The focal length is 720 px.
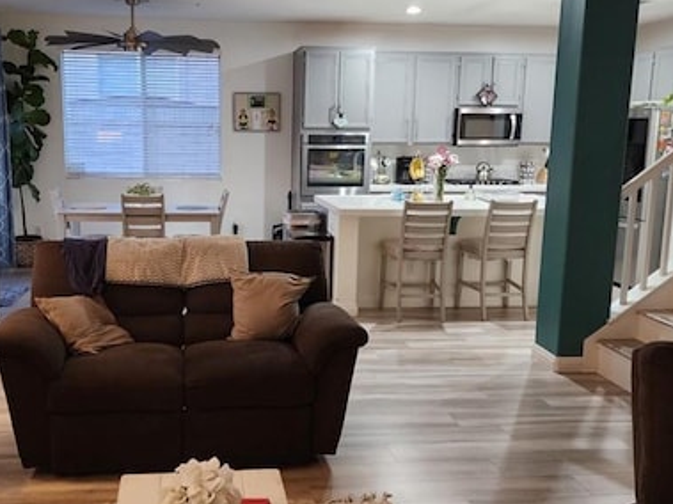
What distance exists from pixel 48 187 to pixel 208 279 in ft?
16.6

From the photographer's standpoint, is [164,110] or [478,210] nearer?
[478,210]

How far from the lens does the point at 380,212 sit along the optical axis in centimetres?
579

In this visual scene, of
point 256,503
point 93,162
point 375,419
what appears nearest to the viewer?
point 256,503

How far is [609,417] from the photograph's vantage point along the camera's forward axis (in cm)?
405

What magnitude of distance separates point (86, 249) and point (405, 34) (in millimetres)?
5803

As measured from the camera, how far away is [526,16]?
7825mm

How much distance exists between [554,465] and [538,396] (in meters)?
0.93

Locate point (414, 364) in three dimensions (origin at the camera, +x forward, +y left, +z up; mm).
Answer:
(4806, -505, -740)

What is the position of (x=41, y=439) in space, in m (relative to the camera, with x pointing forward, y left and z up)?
(2.95, 1.25, -0.80)

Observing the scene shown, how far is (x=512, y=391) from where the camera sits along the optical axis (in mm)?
4385

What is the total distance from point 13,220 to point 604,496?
6459mm

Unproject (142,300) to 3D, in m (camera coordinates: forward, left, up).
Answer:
(3.53, 0.97, -0.24)

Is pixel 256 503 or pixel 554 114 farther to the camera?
pixel 554 114

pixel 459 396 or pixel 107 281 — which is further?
pixel 459 396

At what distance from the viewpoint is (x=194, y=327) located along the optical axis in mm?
3543

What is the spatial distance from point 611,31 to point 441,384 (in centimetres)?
233

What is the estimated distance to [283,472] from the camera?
3184 millimetres

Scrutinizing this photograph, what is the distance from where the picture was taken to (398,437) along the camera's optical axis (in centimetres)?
364

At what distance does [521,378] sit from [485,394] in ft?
1.34

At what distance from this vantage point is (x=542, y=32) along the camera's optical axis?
8.68 m

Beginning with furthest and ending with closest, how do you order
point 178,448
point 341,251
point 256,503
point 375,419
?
point 341,251 → point 375,419 → point 178,448 → point 256,503

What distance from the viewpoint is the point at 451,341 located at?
537 cm
